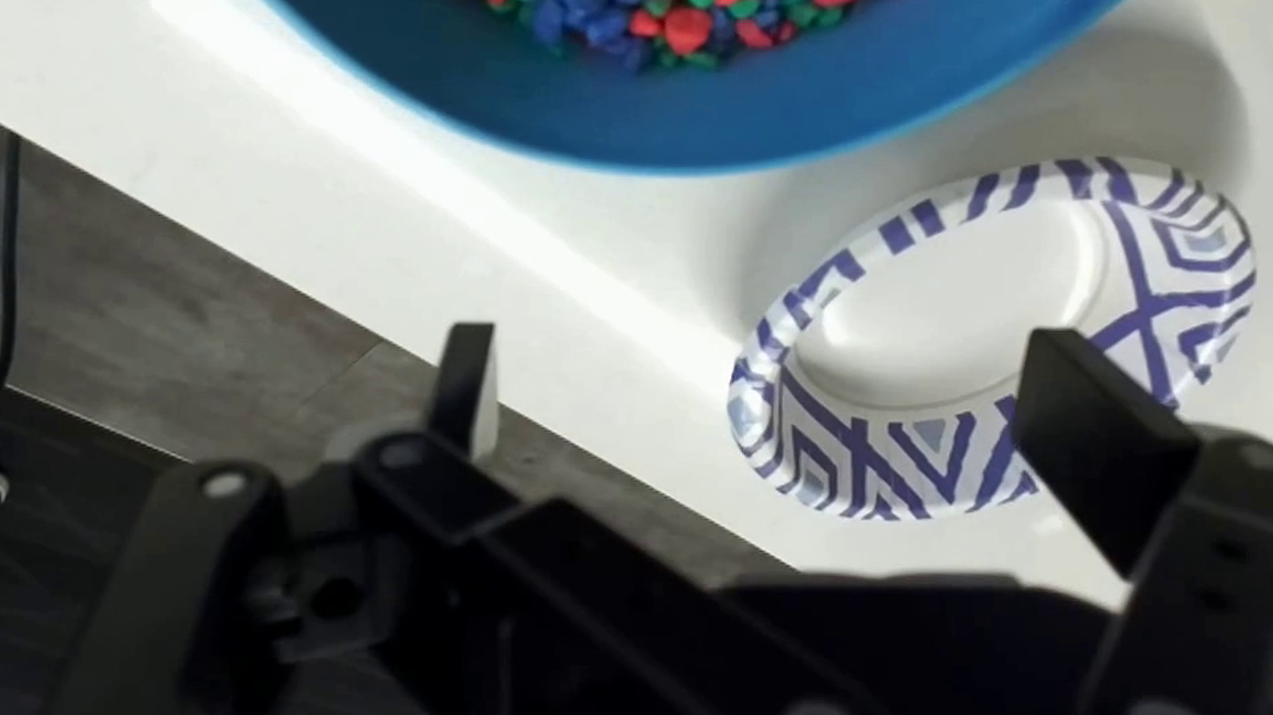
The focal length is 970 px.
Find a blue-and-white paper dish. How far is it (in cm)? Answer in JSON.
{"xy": [902, 456], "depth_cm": 33.3}
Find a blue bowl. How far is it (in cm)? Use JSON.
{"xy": [866, 78], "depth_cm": 18.2}
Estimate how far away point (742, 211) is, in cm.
27.7
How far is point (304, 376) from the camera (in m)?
1.58
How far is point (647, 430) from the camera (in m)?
0.34
